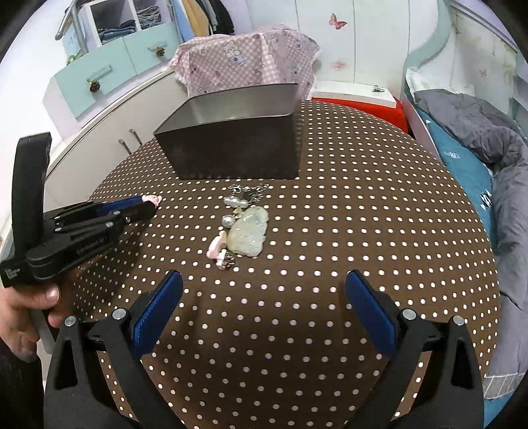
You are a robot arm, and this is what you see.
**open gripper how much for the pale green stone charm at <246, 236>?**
1.1 in.

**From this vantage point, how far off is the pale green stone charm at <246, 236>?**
6.1 in.

